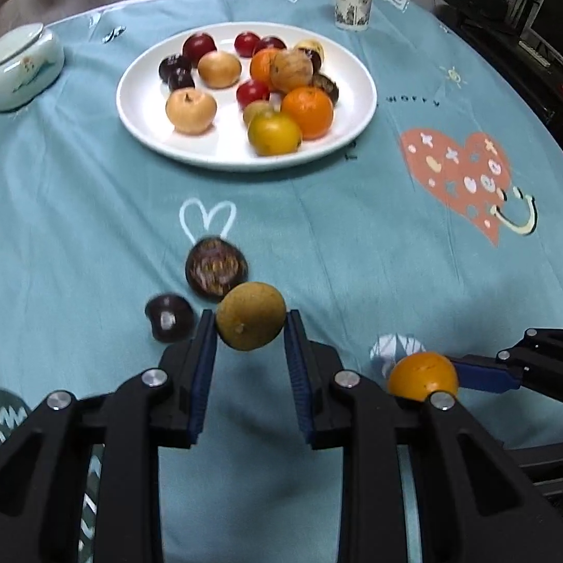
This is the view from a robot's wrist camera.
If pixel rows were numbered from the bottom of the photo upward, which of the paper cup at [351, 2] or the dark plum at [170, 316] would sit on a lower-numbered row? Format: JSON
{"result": "the dark plum"}
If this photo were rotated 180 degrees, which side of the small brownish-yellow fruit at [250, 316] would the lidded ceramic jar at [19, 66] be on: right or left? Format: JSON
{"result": "right"}
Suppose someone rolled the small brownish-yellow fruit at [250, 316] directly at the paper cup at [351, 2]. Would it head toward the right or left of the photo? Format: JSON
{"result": "right"}
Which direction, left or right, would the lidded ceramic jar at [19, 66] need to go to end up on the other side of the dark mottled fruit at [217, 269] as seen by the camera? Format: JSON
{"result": "right"}
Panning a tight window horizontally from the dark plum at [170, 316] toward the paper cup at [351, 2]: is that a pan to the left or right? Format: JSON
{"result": "right"}
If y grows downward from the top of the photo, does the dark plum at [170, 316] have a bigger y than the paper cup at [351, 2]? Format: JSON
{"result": "yes"}
